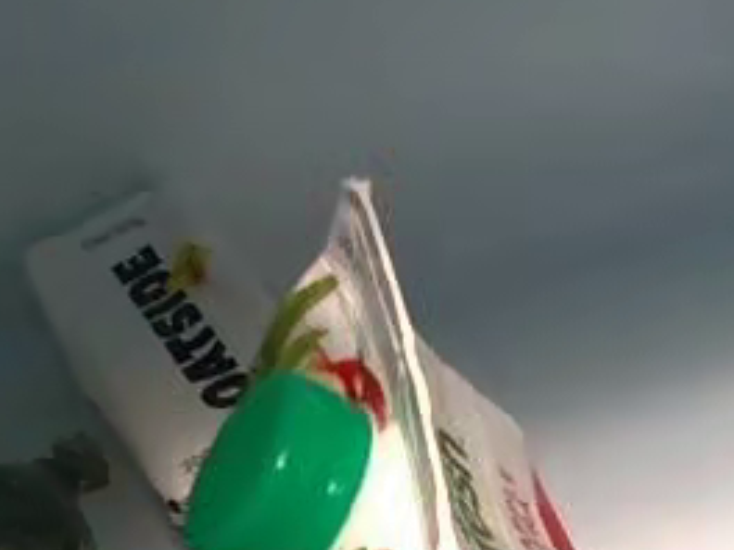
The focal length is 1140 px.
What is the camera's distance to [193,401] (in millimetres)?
239

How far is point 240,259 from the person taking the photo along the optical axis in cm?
27.1

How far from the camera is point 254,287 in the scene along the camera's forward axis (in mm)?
262

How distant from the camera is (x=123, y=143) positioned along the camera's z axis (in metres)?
0.271

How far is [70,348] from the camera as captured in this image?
25.8 centimetres

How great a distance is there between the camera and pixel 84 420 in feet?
0.871

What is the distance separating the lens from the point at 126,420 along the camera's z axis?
0.238 metres

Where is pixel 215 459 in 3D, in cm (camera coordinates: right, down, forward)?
(-2.1, 2.5, 15.3)

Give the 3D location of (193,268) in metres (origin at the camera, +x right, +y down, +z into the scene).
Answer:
(-0.042, -0.002, 0.270)

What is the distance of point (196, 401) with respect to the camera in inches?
9.40

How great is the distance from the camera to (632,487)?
0.892ft
